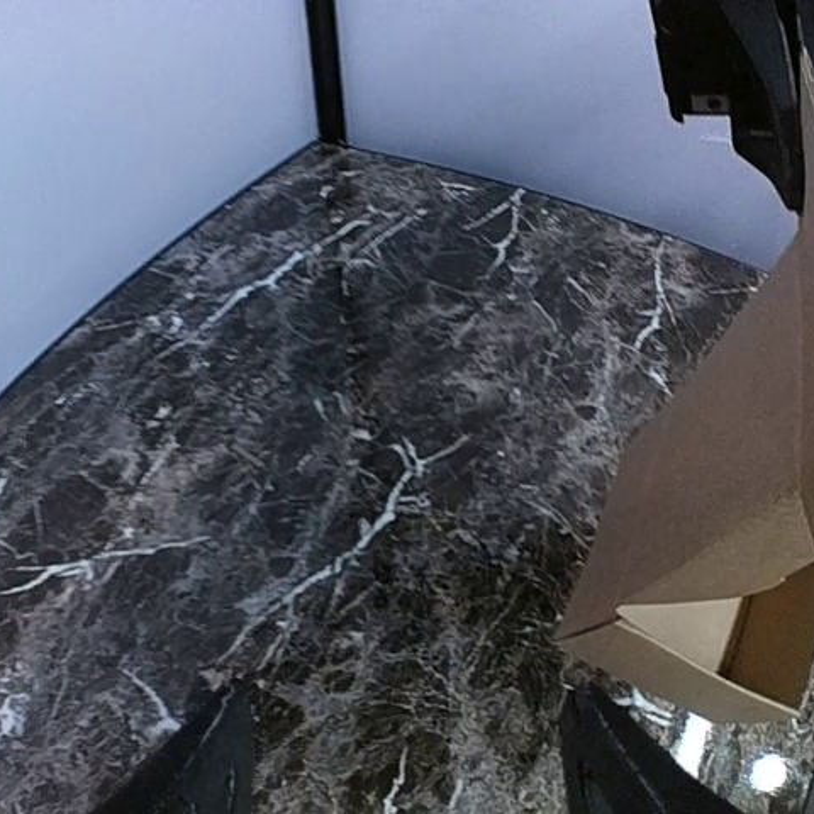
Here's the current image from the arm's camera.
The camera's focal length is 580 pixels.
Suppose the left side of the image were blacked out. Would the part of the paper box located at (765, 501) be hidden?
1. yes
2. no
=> 2.
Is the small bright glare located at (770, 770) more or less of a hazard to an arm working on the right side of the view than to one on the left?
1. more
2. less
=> 1.
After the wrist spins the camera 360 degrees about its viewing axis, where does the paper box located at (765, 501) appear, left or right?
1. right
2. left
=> 1.
